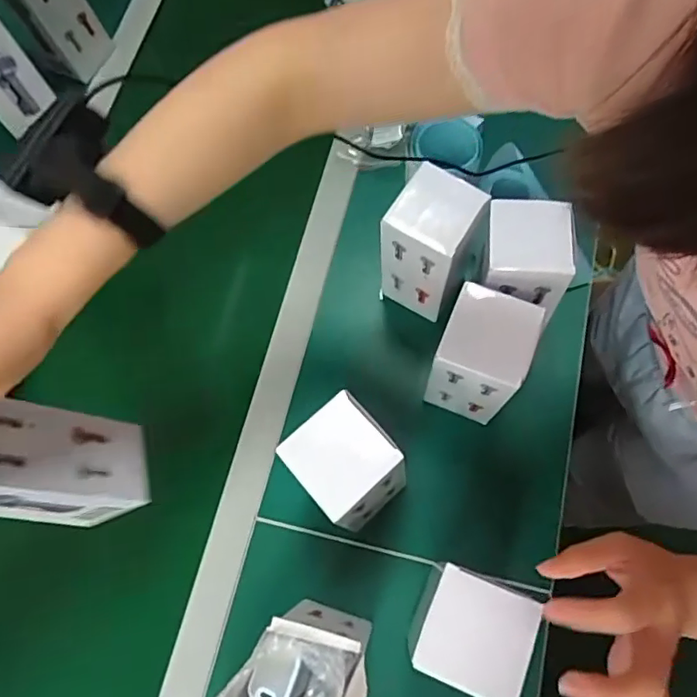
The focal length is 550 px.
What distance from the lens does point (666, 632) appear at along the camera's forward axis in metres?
0.274

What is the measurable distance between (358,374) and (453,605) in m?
0.275

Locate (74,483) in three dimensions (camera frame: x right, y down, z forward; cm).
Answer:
(-20.4, 10.1, 42.7)

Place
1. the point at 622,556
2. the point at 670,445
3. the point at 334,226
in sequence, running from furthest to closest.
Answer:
the point at 334,226 → the point at 670,445 → the point at 622,556

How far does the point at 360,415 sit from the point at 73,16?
0.641m

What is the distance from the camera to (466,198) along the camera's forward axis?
1.559ft

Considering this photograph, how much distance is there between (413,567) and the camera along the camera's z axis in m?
0.544

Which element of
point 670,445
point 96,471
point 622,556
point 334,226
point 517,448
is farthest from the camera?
point 334,226

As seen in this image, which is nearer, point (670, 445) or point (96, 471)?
point (96, 471)

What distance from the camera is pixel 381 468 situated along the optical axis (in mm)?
415

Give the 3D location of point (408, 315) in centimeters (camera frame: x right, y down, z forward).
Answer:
(6.9, -3.8, 62.5)

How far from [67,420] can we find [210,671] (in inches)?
10.24

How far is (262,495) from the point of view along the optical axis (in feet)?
1.905

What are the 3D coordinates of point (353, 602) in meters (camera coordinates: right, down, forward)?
(0.005, 0.245, 0.539)

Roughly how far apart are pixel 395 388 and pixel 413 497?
11.5 centimetres

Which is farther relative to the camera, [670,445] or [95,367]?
[95,367]

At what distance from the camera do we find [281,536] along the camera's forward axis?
56.1cm

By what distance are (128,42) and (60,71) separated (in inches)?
3.90

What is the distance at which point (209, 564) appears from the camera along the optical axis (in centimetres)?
55.5

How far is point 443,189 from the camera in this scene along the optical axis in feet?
1.562

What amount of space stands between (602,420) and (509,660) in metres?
0.570

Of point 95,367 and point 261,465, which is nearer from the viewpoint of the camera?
point 261,465

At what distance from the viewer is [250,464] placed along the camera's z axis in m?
0.599
